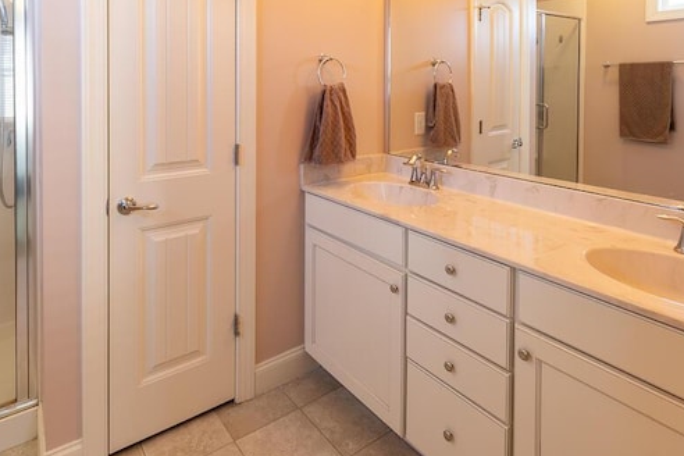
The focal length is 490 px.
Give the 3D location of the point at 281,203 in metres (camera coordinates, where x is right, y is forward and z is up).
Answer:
(-0.27, 2.12, 0.11)

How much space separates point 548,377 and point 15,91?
204cm

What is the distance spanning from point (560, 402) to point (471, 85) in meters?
1.37

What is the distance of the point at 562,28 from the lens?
1688 millimetres

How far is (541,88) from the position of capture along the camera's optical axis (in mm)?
1791

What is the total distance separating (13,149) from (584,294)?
2.19 meters

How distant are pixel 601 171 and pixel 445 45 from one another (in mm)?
913

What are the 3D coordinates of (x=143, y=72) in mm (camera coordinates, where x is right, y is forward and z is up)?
(-680, 1639, 532)

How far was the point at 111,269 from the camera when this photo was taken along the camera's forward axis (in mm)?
1646

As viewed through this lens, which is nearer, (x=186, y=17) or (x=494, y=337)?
(x=494, y=337)

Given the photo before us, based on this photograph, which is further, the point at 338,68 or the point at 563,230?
the point at 338,68

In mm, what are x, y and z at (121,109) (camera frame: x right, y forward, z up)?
(-738, 1597, 398)

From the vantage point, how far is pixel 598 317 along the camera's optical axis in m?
1.07

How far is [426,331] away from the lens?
5.11 ft

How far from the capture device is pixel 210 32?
1.79 m

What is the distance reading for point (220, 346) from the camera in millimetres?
1999

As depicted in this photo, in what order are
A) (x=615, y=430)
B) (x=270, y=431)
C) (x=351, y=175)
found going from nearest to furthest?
(x=615, y=430) < (x=270, y=431) < (x=351, y=175)

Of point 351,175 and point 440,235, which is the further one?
point 351,175

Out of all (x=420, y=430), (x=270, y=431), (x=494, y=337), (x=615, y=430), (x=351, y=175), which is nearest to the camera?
(x=615, y=430)

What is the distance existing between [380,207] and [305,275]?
1.96 feet

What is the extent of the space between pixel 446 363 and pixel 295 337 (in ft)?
3.11

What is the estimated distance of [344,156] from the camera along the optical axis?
2113 millimetres

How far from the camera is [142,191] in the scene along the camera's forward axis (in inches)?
66.3
